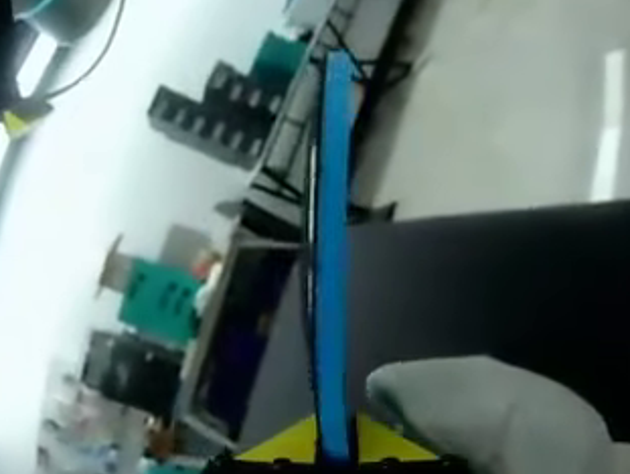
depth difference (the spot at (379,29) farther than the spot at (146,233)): 0.52 m
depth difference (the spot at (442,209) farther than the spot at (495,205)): 0.34 m
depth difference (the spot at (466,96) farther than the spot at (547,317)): 1.74 m
